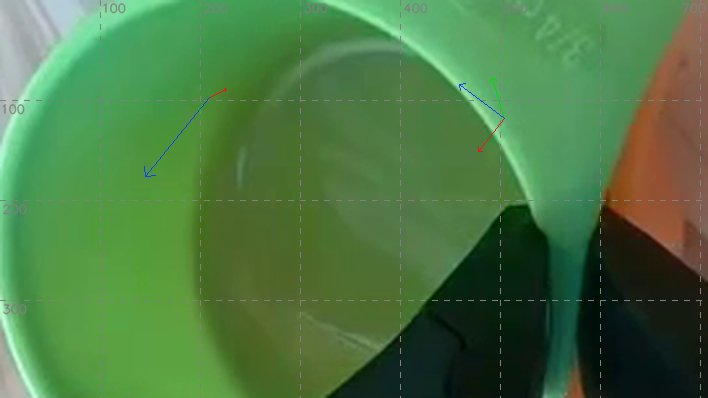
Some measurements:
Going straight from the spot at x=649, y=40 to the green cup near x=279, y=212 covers 66 mm.
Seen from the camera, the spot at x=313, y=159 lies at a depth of 138 mm.
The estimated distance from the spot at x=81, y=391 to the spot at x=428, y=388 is 75 mm.
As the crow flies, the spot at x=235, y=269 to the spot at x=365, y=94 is 35 mm.
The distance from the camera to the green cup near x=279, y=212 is 140 mm.
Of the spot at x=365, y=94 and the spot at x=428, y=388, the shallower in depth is the spot at x=428, y=388.
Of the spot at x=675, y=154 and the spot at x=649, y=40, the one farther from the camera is the spot at x=675, y=154.
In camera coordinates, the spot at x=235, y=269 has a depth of 141 mm.
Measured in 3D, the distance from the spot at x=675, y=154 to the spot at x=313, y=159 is 72 mm.
